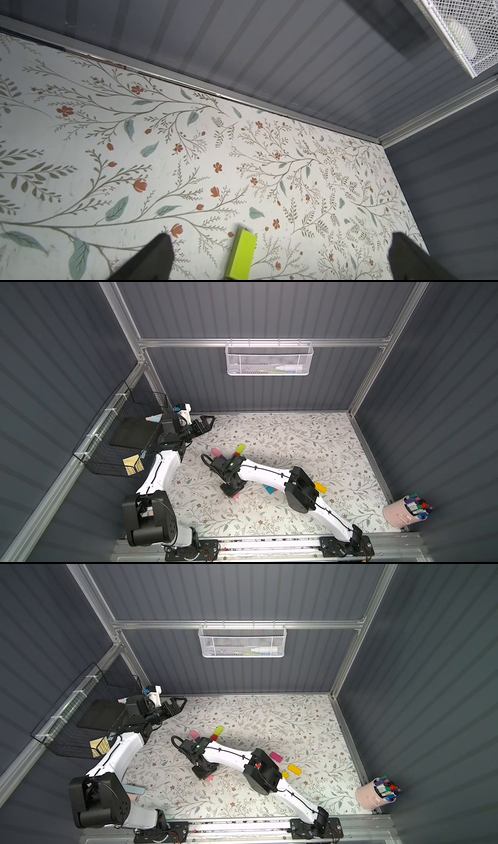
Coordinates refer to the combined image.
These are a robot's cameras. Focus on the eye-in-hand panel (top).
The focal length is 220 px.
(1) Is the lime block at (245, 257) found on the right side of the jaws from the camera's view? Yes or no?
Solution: No
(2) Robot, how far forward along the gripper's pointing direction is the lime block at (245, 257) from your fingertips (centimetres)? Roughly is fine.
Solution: 14
